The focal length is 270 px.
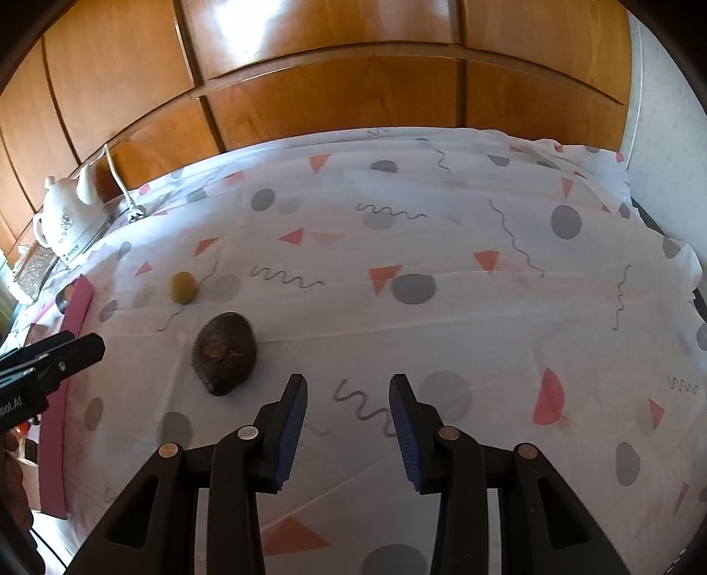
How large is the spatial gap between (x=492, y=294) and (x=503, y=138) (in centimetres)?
31.5

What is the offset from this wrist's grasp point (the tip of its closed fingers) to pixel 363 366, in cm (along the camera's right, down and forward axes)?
(0.8, -0.3, 2.4)

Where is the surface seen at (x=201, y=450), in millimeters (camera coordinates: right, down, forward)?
(-47, 46, 70)

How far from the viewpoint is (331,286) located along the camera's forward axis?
19.3 cm

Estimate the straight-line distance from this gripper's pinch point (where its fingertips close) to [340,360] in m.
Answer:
0.029

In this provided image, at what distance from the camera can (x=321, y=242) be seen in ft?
0.743

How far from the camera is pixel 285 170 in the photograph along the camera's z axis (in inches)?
10.68

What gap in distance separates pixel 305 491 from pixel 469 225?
0.234m

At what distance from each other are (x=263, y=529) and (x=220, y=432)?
0.061 metres

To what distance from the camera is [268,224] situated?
254mm

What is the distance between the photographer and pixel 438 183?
24.6 cm

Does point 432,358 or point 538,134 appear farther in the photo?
point 538,134

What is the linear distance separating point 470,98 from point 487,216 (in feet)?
0.825

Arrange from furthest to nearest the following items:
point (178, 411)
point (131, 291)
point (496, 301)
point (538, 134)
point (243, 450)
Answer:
point (538, 134) > point (131, 291) > point (496, 301) > point (178, 411) > point (243, 450)

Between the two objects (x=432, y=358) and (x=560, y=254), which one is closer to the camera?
(x=432, y=358)

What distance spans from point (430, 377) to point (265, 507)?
11.3 cm

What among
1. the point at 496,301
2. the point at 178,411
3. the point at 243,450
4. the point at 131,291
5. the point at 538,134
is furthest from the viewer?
the point at 538,134

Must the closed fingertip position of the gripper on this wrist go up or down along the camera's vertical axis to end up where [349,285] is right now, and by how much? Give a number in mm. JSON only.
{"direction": "up", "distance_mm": 53}

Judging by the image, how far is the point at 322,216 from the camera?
0.252 m

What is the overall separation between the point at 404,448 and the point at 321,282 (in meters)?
0.137

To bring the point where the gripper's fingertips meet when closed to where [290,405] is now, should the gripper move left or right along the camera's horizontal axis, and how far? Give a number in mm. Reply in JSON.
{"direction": "left", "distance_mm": 22}

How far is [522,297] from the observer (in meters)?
0.165

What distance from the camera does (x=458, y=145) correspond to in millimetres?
311

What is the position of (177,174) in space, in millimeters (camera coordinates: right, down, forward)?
(-295, -233, 361)

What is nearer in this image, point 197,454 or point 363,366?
point 197,454

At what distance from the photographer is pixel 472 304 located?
0.547 ft

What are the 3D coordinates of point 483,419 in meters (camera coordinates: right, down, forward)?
(0.072, 0.059, 0.124)
